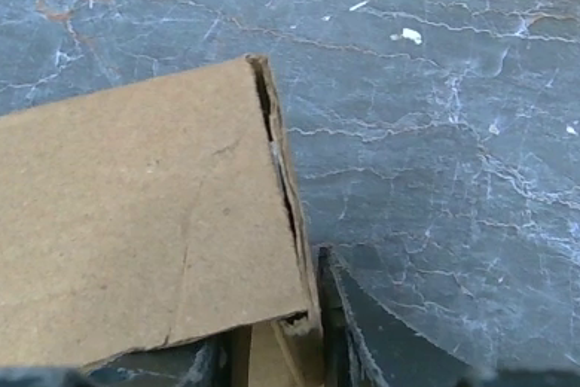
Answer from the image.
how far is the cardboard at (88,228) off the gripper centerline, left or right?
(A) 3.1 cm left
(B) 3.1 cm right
A
